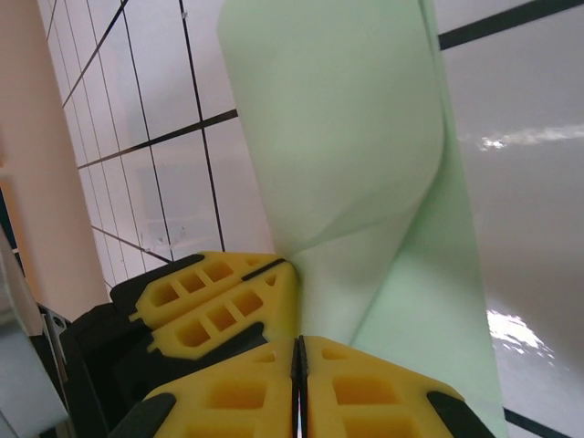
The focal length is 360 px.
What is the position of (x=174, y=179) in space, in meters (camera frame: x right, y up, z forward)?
(-0.083, 0.031, 0.257)

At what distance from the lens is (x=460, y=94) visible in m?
0.089

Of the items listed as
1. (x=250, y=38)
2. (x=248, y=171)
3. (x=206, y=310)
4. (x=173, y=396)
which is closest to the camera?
(x=173, y=396)

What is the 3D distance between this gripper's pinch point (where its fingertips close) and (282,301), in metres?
0.046

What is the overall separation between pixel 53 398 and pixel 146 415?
0.078 meters

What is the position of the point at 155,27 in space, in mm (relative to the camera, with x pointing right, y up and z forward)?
(-86, 123, 225)

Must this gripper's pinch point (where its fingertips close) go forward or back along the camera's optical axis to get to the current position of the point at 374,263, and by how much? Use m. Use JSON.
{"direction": "forward", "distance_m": 0.031}

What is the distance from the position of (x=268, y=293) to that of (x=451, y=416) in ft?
0.296

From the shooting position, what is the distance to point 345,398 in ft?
0.232

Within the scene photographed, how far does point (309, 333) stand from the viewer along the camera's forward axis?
0.163 meters

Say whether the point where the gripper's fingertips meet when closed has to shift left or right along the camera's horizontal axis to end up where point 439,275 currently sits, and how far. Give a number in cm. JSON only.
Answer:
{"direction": "right", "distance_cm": 4.1}

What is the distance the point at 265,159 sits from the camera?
16.2 cm

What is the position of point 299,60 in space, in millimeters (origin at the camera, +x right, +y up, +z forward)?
(3, 59, 131)

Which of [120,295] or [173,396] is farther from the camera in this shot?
[120,295]

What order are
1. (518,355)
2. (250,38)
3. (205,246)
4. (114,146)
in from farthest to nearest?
1. (114,146)
2. (205,246)
3. (250,38)
4. (518,355)

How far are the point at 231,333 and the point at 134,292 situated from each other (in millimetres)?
44

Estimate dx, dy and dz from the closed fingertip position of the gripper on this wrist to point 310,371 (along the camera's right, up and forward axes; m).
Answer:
(0.002, 0.005, -0.023)

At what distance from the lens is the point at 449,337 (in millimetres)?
107

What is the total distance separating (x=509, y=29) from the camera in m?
0.078

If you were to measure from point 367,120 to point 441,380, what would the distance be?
0.085 metres

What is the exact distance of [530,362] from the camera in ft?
0.295

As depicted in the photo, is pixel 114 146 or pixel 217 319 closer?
pixel 217 319

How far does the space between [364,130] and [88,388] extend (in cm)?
11.8

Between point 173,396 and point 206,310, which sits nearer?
point 173,396

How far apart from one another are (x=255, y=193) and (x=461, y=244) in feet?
0.336

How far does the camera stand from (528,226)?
83 millimetres

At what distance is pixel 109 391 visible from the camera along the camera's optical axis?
11.6 centimetres
